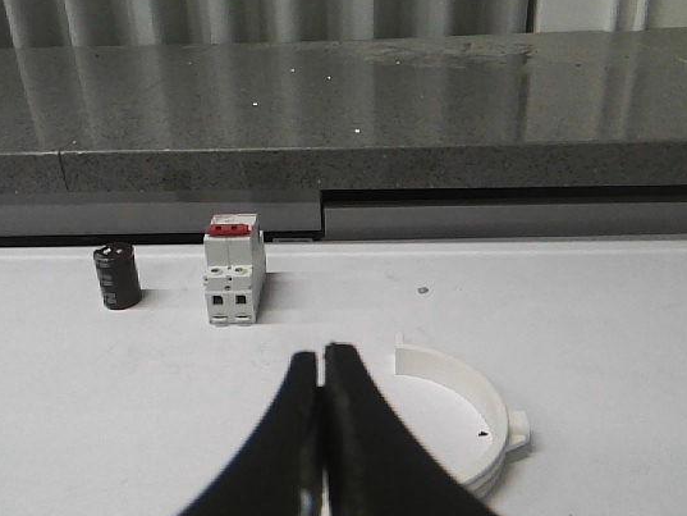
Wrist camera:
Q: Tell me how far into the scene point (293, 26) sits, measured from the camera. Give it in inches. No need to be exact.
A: Approximately 42 in
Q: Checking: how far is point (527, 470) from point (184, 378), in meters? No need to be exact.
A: Approximately 0.22 m
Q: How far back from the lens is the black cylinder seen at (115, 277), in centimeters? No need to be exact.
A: Approximately 49 cm
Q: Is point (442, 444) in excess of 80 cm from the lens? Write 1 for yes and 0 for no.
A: 0
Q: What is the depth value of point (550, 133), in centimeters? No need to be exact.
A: Approximately 57 cm
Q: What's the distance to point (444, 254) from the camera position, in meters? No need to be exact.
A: Approximately 0.57 m
